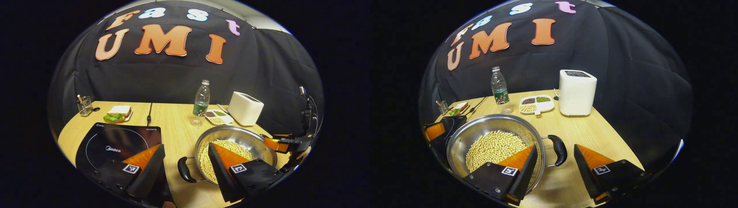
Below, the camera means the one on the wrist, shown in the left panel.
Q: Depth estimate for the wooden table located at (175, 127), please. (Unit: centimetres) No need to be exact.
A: 39 centimetres
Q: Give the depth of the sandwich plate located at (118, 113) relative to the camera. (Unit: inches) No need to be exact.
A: 14 inches
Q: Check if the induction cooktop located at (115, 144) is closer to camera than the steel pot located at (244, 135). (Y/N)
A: Y
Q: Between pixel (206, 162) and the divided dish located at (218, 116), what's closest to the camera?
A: pixel (206, 162)
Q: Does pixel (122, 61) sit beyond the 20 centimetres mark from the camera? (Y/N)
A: Y
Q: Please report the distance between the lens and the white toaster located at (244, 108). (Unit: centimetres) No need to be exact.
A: 39 centimetres
